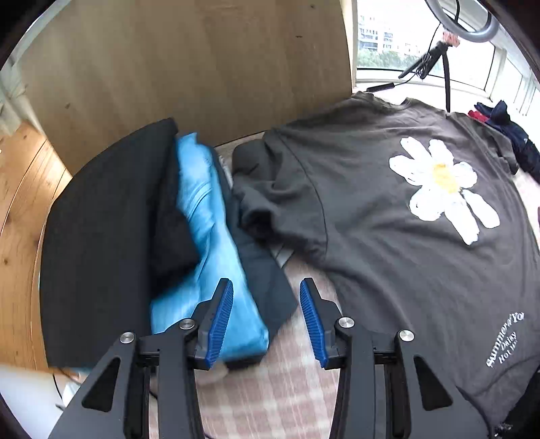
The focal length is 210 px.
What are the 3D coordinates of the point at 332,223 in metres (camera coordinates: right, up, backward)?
(0.070, 0.005, -0.221)

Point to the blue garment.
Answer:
[209,236]

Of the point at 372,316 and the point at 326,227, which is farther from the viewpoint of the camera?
the point at 326,227

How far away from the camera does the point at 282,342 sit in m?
0.180

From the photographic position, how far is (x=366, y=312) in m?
0.175

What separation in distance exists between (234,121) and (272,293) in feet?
0.967

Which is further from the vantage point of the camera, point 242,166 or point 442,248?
point 242,166

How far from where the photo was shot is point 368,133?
283 millimetres

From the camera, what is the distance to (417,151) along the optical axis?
0.832ft

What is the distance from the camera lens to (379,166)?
0.818 ft

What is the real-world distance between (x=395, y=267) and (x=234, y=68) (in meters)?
0.357

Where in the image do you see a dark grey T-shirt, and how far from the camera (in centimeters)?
[388,243], 20.0 centimeters

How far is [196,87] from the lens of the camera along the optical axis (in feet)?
0.867

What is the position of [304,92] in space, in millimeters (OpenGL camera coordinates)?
(64, 244, -311)

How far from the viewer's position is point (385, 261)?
0.192 m

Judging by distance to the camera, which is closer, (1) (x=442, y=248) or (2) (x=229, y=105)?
(1) (x=442, y=248)

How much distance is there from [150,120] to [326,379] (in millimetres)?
439

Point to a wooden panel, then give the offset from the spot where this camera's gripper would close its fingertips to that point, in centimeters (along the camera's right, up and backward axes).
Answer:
(203, 68), offset (-10.2, 28.5, -11.0)

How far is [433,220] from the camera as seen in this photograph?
200 millimetres

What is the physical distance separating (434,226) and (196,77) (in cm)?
40.1
